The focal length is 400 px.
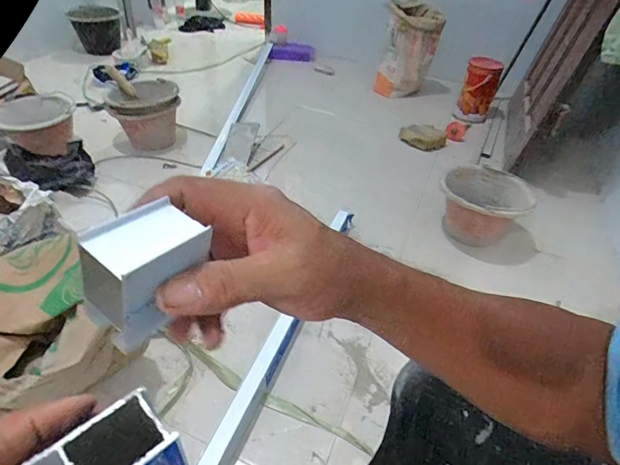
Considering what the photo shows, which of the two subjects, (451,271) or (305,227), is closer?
(305,227)

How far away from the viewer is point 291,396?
0.829m

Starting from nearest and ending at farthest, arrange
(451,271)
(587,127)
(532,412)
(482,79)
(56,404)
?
1. (56,404)
2. (532,412)
3. (451,271)
4. (587,127)
5. (482,79)

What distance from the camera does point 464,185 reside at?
1218 mm

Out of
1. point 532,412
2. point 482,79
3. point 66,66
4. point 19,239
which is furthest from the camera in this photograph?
point 66,66

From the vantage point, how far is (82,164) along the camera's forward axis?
1287 millimetres

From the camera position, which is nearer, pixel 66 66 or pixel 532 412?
pixel 532 412

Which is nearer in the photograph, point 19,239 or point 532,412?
point 532,412

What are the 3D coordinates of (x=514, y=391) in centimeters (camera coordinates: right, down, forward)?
(15.2, 11.8, 30.0)

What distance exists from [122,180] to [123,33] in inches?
49.68

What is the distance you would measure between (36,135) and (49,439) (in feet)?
4.288

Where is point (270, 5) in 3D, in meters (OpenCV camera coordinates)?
(-0.235, -1.341, 2.397)

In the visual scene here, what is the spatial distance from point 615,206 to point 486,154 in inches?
19.87

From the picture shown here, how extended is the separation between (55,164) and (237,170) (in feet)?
1.812

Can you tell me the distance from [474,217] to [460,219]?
0.135 feet

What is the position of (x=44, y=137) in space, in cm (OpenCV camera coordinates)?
(-81.1, -29.1, 123.6)

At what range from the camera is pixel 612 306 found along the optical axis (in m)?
1.121

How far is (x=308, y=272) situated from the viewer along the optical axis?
21.8 centimetres

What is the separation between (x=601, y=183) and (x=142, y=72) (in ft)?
7.202

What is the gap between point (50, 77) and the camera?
192.5cm

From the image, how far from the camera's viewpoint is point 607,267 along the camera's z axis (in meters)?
1.124

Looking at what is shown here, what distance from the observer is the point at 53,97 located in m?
1.405

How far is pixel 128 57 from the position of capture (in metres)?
2.168
